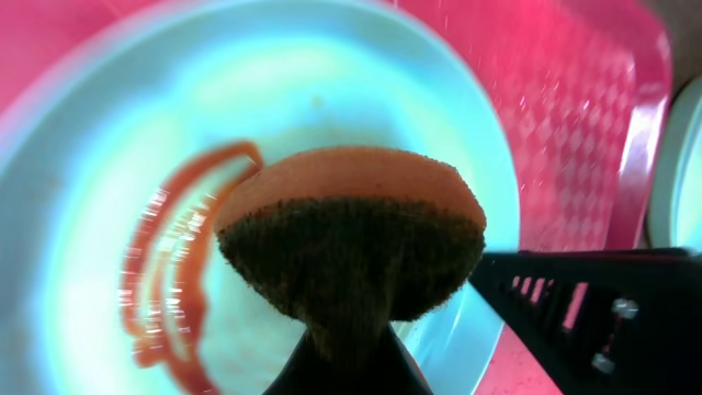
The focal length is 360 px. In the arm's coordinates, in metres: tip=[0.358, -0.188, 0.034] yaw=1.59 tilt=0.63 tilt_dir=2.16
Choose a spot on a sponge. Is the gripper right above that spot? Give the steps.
Sponge: at (351, 235)
Going straight down, the gripper lands at: (291, 278)
Gap right in the picture ≈ -0.009 m, after correcting for the viewing angle (in raw pixels, the point is right of the landing spot)
Gap up in the picture ≈ 0.029 m
Picture right, in the arm's axes = (cos(yaw), sin(yaw)) = (cos(1.59), sin(1.59)) = (-0.019, 1.000)
Picture up, in the arm's axes = (-sin(yaw), cos(yaw)) = (-1.000, -0.019)
Move = gap right × picture right + gap up × picture up = -0.009 × (-0.019, 1.000) + 0.029 × (-1.000, -0.019) = (-0.029, -0.010) m
New position = tip + move = (0.358, -0.188) + (-0.029, -0.010) = (0.329, -0.198) m
Length of the move = √((-0.029)² + (-0.010)²) = 0.031 m
Lined up (within 0.02 m)? 0.031 ≥ 0.02, so no
